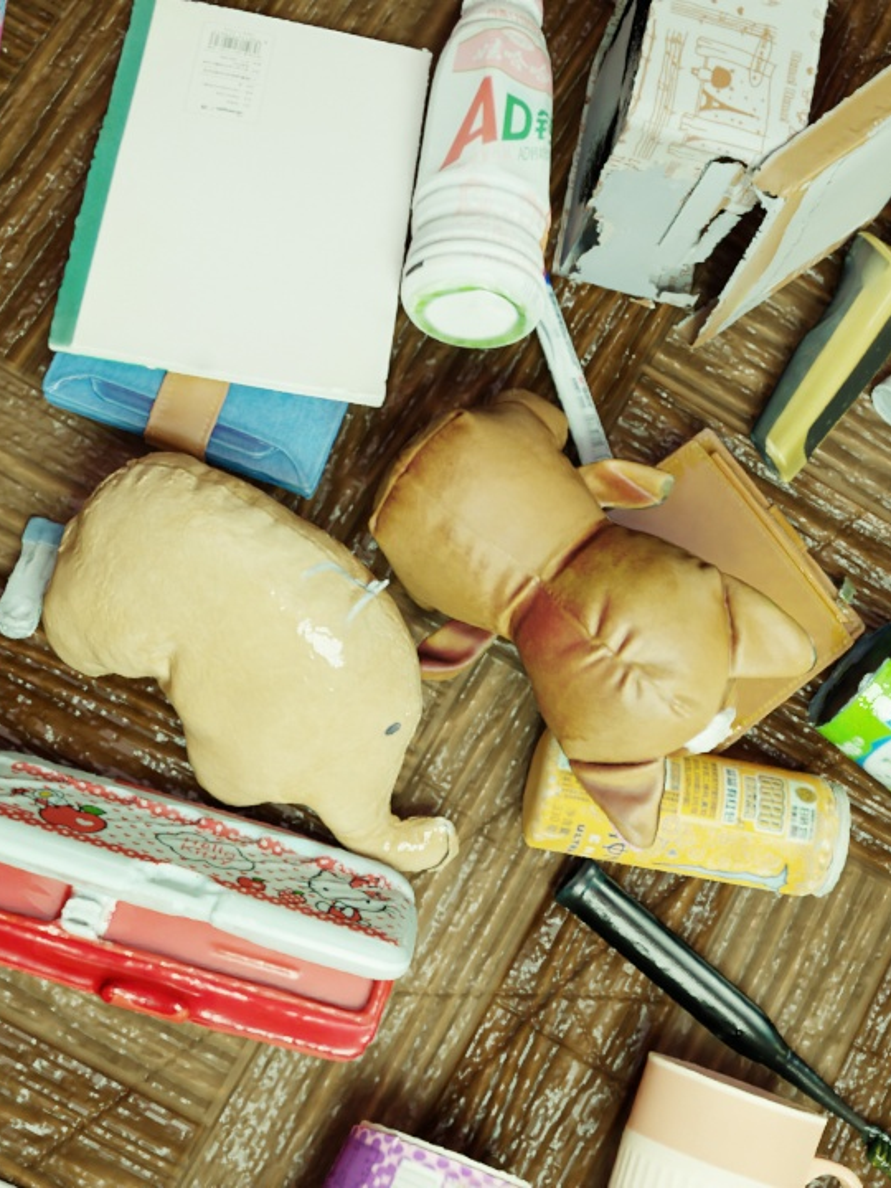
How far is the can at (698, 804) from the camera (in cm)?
70.9
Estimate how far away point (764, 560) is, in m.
0.728
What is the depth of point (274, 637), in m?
0.618
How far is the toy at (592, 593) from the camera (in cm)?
67.1
